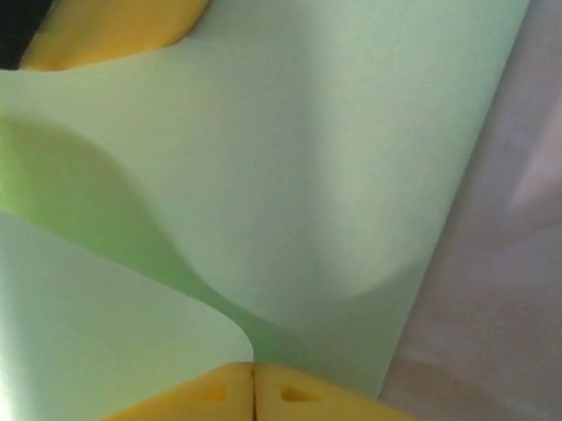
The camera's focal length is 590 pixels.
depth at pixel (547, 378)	0.089 meters
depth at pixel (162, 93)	0.107 meters
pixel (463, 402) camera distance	0.092 meters
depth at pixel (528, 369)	0.090 meters
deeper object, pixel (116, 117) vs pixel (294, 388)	pixel (116, 117)
